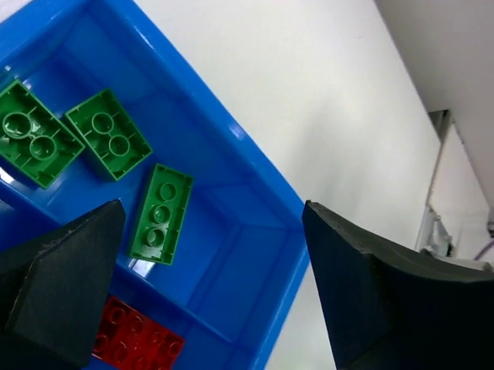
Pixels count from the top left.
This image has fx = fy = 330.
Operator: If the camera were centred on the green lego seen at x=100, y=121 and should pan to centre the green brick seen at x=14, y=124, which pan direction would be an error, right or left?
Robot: right
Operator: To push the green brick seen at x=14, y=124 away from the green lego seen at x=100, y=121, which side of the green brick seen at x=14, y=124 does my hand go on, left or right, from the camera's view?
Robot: right
